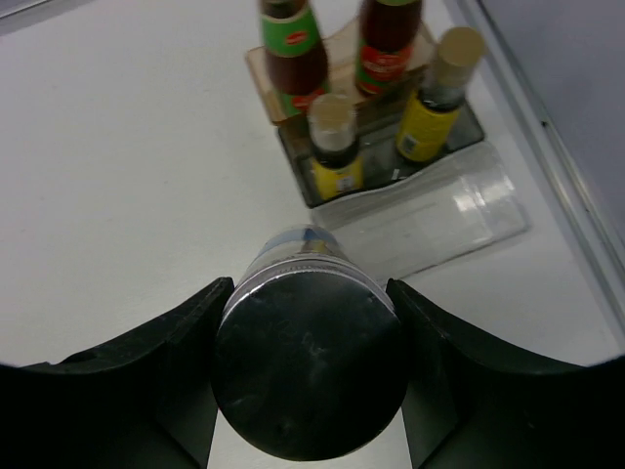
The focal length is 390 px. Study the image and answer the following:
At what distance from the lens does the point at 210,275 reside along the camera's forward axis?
37.6cm

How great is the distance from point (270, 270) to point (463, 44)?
0.673ft

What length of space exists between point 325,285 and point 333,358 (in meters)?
0.02

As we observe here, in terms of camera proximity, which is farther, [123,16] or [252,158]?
[123,16]

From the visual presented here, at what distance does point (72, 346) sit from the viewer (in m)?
0.37

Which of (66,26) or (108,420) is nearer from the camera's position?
(108,420)

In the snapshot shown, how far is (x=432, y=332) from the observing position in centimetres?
9.2

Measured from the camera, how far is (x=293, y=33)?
0.25 meters

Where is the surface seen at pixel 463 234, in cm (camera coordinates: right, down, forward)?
(14.6, 0.1, 36.3)

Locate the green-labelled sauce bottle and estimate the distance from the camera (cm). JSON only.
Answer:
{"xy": [292, 49], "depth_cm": 26.4}

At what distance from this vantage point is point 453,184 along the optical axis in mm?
372

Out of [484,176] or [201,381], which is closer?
[201,381]

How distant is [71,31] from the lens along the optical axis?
44.5 centimetres

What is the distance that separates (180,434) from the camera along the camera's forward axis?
3.58 inches

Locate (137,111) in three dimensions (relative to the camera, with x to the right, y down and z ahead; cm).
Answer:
(-18.8, -13.2, 41.7)

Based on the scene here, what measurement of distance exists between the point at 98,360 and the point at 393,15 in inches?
11.67

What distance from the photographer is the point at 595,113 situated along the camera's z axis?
1.220ft

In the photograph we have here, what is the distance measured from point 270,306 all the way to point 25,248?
1.352 ft
